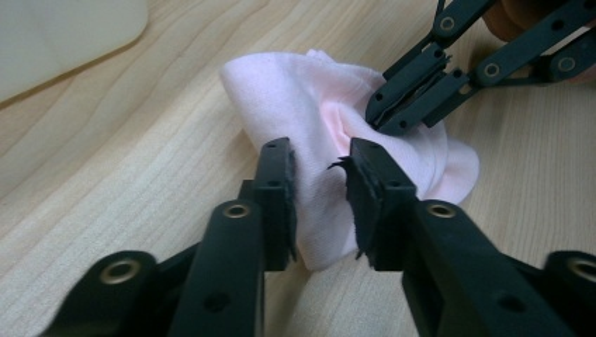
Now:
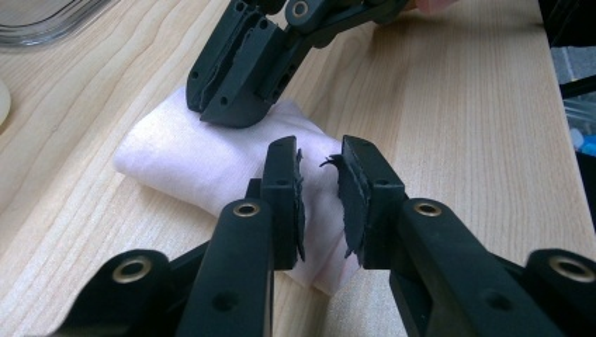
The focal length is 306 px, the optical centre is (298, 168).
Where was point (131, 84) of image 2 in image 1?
[247, 35]
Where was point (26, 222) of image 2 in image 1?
[153, 125]
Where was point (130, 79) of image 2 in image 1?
[245, 30]
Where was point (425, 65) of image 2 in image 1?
[498, 93]
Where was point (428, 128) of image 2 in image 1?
[494, 145]
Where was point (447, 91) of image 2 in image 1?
[514, 120]
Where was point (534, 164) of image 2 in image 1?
[579, 200]
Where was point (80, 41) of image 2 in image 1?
out of view
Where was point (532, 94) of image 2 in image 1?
[585, 143]
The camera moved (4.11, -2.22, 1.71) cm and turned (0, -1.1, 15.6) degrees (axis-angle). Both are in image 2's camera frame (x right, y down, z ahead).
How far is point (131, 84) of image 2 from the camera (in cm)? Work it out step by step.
In image 1: (247, 35)
Lens distortion: small
Corrected for the turn = (247, 35) rotated by (0, 1.1, -15.6) degrees = (219, 53)
Shift in x = 219 - 131 = 88 px
Pixels from centre = 219 - 298 = -79 px
Depth = (focal length × move right - pixels from centre × move ahead) / shift = (306 × 4.11 - (-79) × 1.71) / 88 = (1257.66 - (-135.09)) / 88 = 1392.75 / 88 = 15.8 cm
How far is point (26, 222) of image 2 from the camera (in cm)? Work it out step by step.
In image 1: (153, 125)
Lens distortion: small
Corrected for the turn = (153, 125) rotated by (0, 1.1, -15.6) degrees = (154, 165)
Shift in x = 154 - 26 = 128 px
Pixels from centre = 154 - 298 = -144 px
Depth = (focal length × move right - pixels from centre × move ahead) / shift = (306 × 4.11 - (-144) × 1.71) / 128 = (1257.66 - (-246.24)) / 128 = 1503.9 / 128 = 11.7 cm
